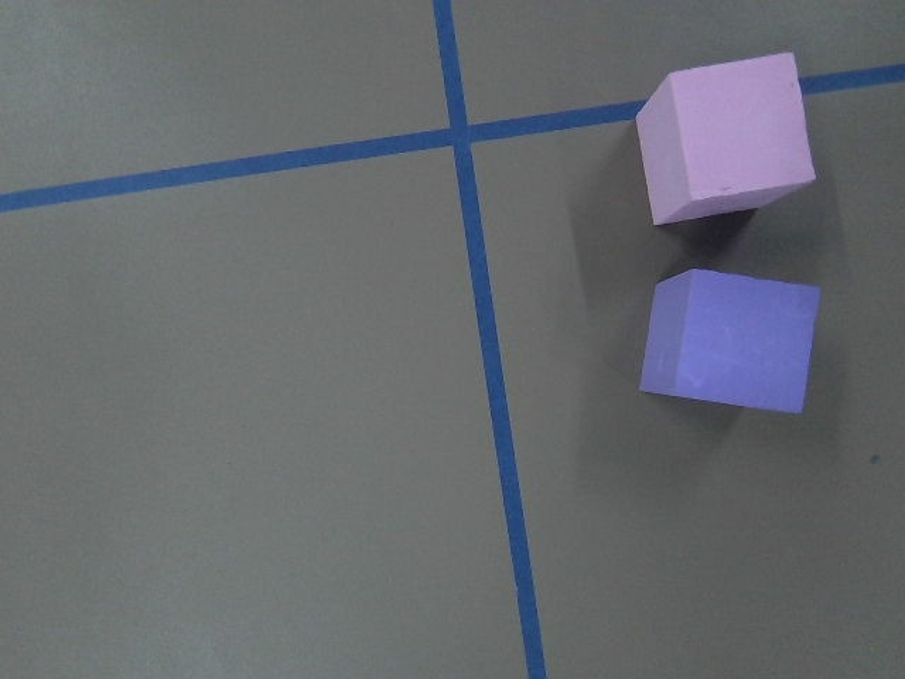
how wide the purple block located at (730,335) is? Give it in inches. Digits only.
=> 3.1
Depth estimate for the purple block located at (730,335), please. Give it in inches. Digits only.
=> 12.1
